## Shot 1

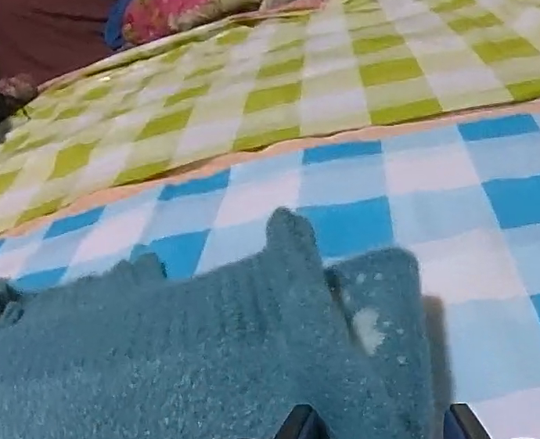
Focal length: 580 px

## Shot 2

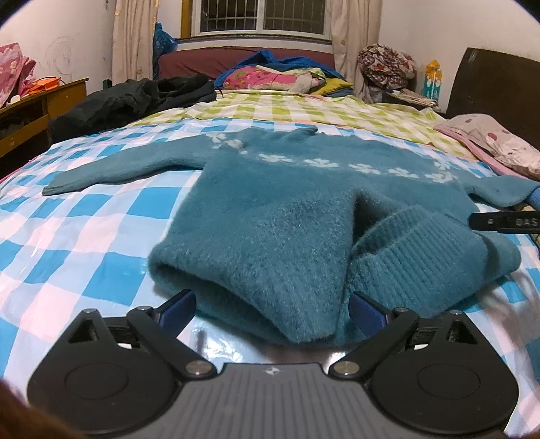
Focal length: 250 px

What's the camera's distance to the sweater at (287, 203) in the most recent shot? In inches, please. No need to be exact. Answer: 7 in
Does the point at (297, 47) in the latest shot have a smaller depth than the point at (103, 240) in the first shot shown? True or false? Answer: false
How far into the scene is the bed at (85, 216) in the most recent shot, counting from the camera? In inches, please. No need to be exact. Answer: 10 in
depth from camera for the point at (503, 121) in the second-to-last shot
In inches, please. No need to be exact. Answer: 15 in
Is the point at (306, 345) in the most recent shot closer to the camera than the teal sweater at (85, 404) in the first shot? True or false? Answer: true
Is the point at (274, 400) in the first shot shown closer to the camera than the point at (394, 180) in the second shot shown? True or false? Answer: true
